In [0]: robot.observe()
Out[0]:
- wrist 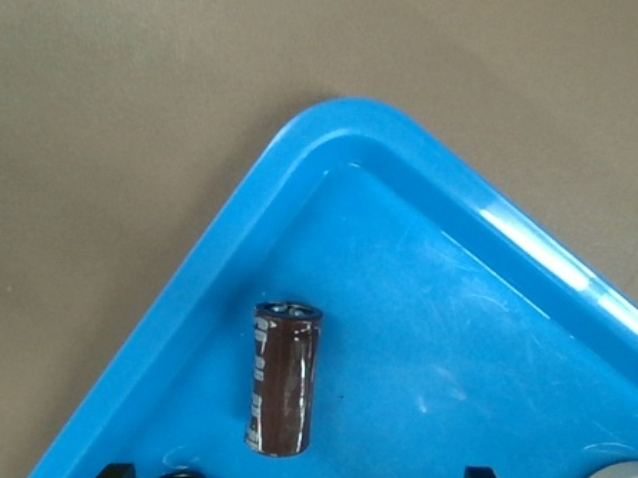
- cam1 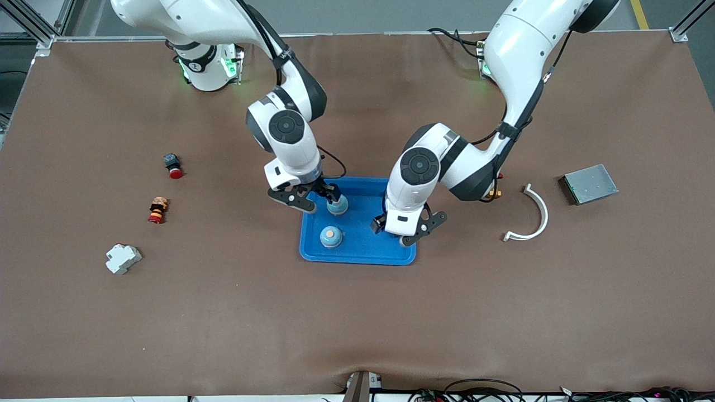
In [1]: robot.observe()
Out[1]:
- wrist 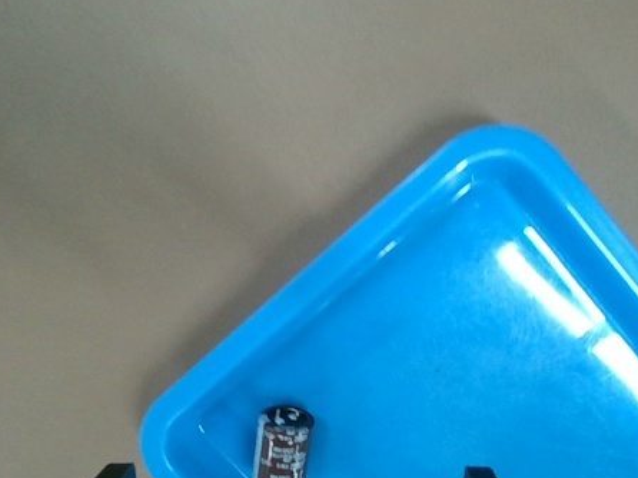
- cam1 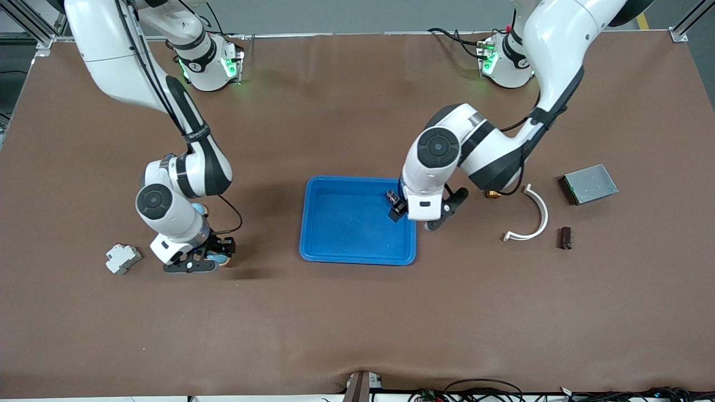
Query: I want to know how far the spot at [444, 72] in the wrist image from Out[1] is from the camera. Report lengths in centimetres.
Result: 28.0 centimeters.
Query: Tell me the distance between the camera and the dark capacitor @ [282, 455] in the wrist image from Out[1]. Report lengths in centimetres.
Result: 28.1 centimeters.
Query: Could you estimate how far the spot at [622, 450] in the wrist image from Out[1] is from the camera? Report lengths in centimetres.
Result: 29.4 centimeters.
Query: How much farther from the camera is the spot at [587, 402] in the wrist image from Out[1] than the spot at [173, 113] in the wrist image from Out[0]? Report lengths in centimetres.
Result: 5.0 centimeters.
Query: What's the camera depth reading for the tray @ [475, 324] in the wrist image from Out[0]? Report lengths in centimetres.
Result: 25.0 centimeters.
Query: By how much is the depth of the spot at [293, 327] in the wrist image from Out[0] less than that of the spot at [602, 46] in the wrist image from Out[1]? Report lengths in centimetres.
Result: 5.2 centimeters.
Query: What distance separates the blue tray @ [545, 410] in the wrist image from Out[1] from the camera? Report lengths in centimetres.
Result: 29.5 centimeters.
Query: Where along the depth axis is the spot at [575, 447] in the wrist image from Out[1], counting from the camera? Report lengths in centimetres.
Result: 29.6 centimeters.
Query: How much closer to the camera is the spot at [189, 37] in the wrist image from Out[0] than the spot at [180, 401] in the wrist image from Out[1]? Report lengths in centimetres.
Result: 4.2 centimeters.
